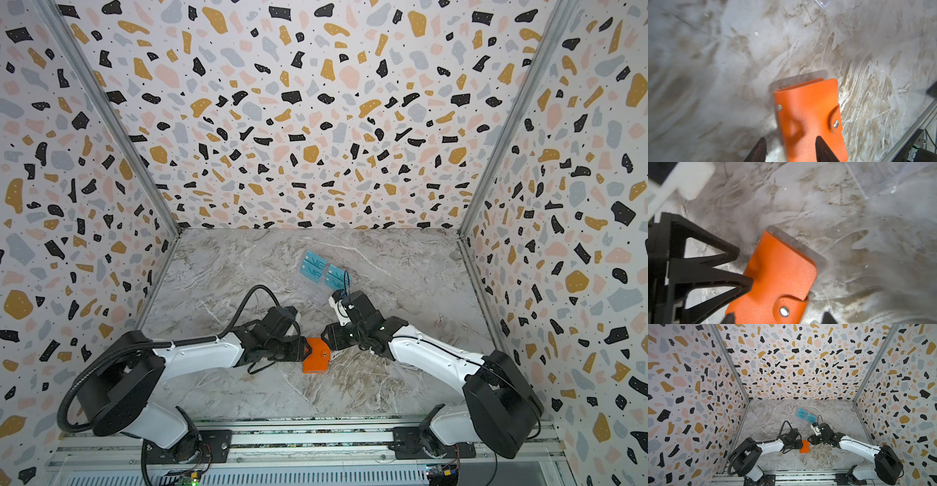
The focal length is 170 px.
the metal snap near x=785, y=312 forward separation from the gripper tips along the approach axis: 5.1 centimeters.
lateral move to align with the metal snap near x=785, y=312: Right 0.7 centimeters.
